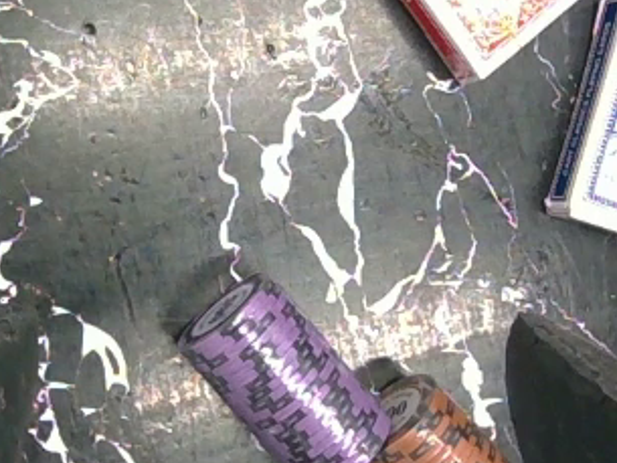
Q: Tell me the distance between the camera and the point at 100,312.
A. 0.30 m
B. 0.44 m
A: A. 0.30 m
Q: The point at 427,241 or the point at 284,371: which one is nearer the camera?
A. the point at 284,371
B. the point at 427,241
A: A. the point at 284,371
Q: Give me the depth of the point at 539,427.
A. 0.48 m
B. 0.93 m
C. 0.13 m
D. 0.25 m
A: C. 0.13 m
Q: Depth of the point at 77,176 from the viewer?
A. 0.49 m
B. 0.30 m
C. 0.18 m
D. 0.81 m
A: B. 0.30 m
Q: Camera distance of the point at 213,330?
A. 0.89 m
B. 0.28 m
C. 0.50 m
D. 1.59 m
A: B. 0.28 m
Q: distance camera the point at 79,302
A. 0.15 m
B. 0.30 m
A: B. 0.30 m
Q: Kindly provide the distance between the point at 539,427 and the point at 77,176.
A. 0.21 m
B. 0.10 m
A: A. 0.21 m
